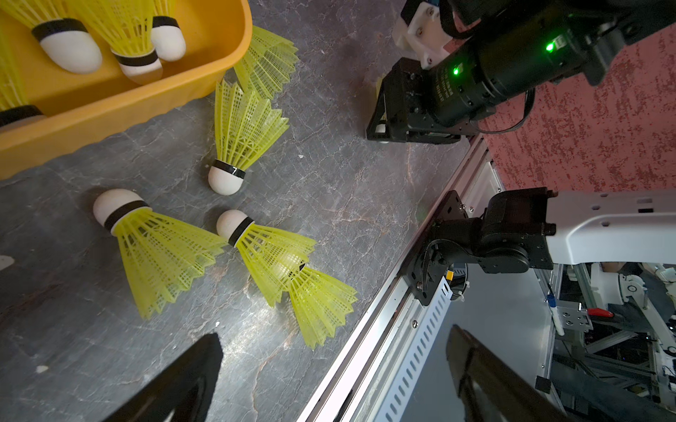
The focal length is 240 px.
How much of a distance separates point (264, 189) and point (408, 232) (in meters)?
0.226

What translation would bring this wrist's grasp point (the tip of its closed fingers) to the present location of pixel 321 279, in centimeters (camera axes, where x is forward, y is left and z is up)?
(12.6, 1.3, -1.0)

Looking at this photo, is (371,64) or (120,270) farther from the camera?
(371,64)

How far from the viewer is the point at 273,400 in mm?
218

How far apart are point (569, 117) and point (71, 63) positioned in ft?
2.249

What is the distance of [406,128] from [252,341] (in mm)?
235

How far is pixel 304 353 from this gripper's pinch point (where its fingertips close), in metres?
0.172

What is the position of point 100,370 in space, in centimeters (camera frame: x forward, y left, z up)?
(15.6, 15.5, -10.0)

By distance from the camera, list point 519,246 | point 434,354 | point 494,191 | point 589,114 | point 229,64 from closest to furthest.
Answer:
point 229,64 → point 519,246 → point 434,354 → point 589,114 → point 494,191

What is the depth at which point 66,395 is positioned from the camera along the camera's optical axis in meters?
0.147

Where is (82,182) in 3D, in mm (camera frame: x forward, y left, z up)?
(162, 173, 17)

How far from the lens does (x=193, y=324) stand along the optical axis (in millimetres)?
190

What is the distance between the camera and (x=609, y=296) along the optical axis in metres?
0.924

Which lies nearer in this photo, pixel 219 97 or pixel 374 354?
pixel 219 97

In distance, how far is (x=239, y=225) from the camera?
19.4 centimetres

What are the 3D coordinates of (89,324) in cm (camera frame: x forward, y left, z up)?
(15.6, 16.2, -7.1)

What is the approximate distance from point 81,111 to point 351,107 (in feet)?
0.876

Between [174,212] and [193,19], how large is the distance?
6.41 inches

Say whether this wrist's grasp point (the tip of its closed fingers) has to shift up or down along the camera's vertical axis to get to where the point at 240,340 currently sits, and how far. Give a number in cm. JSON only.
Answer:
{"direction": "down", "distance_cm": 5.7}

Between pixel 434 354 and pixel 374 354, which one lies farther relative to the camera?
pixel 434 354

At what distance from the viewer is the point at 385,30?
0.388m

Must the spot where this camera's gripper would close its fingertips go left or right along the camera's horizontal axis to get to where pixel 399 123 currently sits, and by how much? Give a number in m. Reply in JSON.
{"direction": "right", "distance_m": 0.065}

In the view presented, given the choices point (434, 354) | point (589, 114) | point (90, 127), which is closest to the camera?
point (90, 127)

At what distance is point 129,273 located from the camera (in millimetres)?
149

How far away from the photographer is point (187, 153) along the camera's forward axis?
0.203 meters

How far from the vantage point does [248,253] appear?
196 millimetres

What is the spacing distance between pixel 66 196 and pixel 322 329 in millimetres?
203
